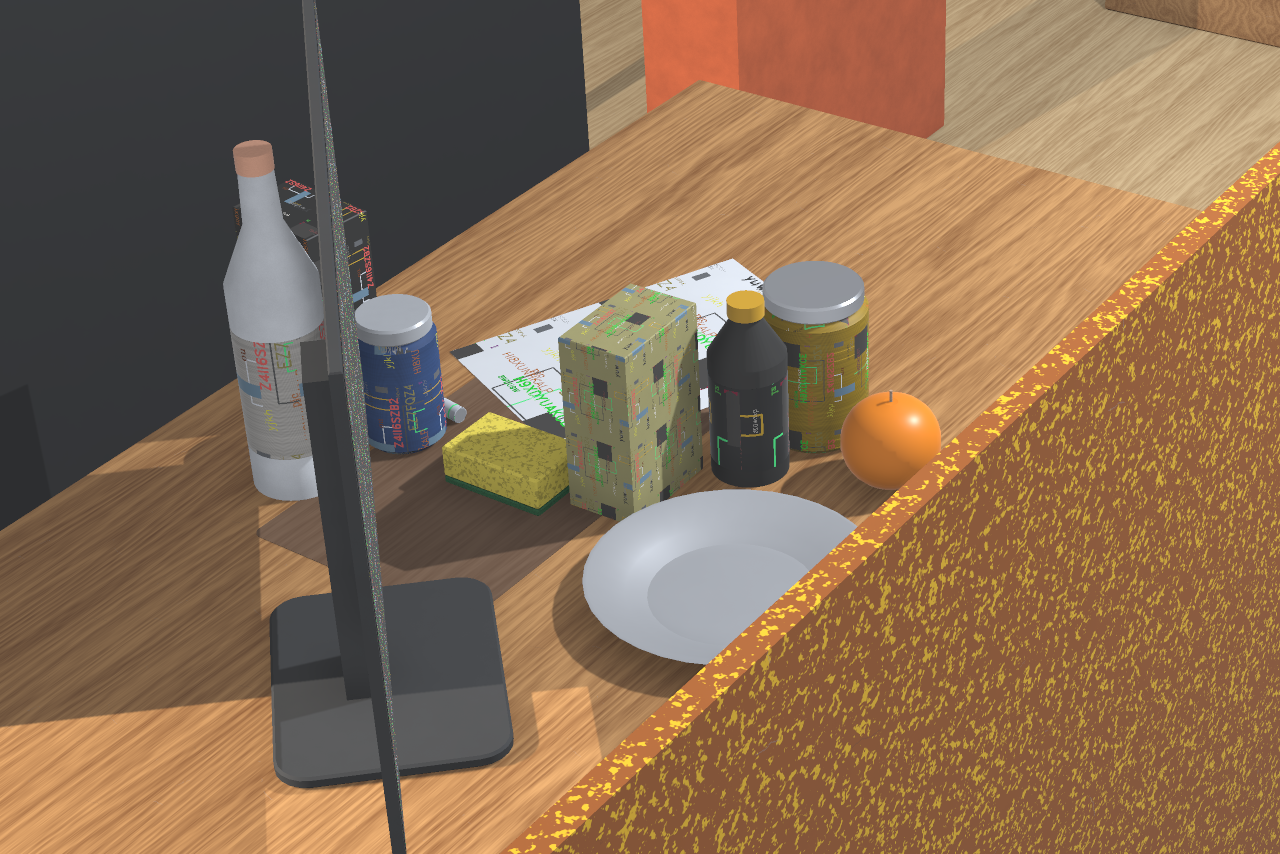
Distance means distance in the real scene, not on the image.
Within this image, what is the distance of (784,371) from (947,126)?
2.511m

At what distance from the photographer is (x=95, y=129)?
227.5cm

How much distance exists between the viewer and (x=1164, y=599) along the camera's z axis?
5.907ft

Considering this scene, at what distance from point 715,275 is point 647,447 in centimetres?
39.5

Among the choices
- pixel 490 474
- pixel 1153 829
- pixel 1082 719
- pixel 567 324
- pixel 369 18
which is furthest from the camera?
pixel 369 18

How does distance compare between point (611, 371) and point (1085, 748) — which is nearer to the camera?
point (1085, 748)

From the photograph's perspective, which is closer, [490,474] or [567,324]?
[490,474]

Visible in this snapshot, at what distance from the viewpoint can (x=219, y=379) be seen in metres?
2.506

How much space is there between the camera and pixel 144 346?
2406mm

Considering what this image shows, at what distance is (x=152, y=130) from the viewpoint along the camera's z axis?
233.3 cm

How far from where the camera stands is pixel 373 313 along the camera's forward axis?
211.2cm

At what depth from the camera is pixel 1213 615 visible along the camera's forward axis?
189.8 cm

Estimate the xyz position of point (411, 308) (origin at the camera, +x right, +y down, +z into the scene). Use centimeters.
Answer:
(-18.8, -9.8, 211.6)

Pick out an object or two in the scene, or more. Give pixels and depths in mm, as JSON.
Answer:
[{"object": "jar", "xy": [820, 347], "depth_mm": 2062}, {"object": "plate", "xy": [704, 567], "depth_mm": 1989}]

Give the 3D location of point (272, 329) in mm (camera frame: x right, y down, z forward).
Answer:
(-288, -76, 2015)

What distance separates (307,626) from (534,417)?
0.338 meters

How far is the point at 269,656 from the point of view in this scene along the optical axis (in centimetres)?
192.7

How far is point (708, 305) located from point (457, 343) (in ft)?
0.758
